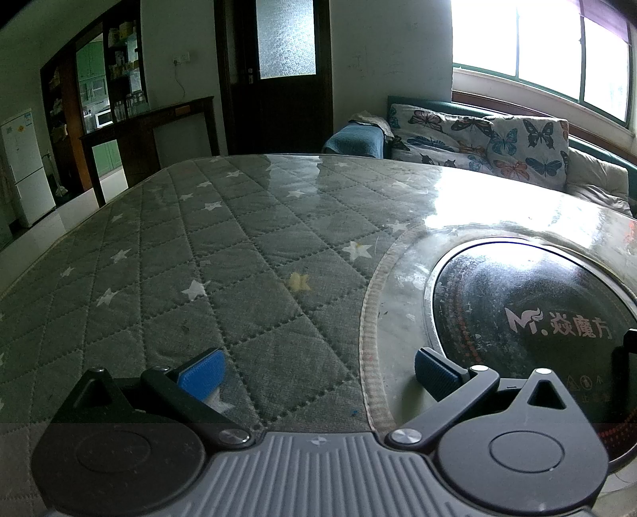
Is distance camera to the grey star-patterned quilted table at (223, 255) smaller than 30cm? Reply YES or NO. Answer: YES
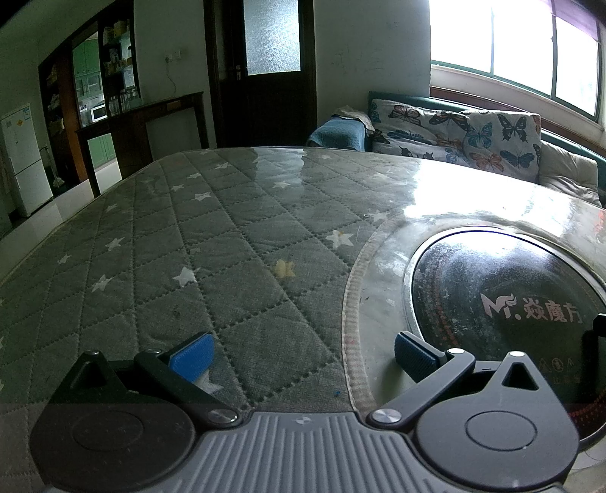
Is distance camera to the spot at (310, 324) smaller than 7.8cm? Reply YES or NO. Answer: NO
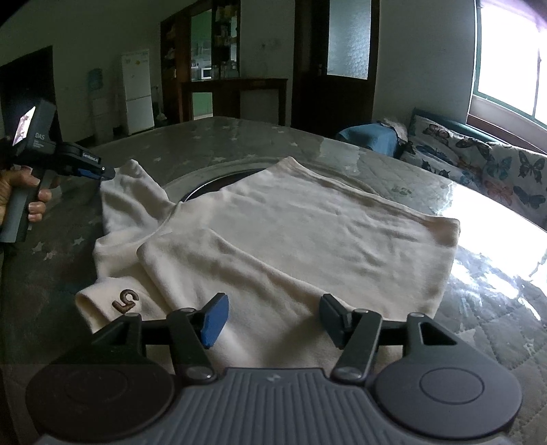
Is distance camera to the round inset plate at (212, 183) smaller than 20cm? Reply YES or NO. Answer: NO
